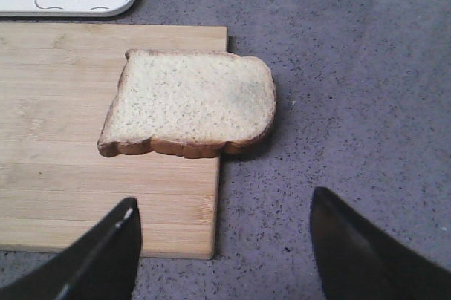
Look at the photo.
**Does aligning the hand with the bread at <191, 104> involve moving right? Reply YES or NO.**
NO.

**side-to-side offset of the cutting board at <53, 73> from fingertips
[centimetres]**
left 16.8

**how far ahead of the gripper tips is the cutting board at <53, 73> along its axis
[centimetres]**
25.0

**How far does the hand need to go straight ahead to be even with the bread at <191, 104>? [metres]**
0.192

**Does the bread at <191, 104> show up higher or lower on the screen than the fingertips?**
Higher.

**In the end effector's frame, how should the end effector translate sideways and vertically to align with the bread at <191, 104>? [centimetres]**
left 3.0, then down 2.4

